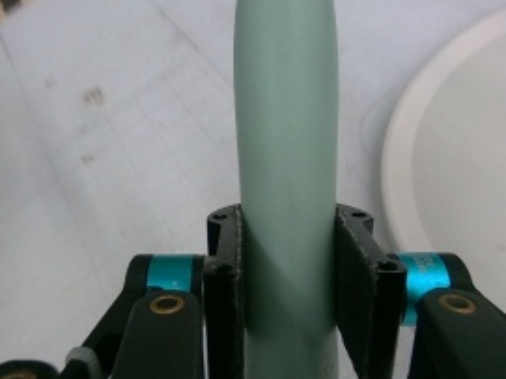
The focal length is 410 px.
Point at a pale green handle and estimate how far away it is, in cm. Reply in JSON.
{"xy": [284, 42], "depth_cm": 7.4}
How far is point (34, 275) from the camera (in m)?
0.235
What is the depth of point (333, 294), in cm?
8.5
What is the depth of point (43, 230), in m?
0.248
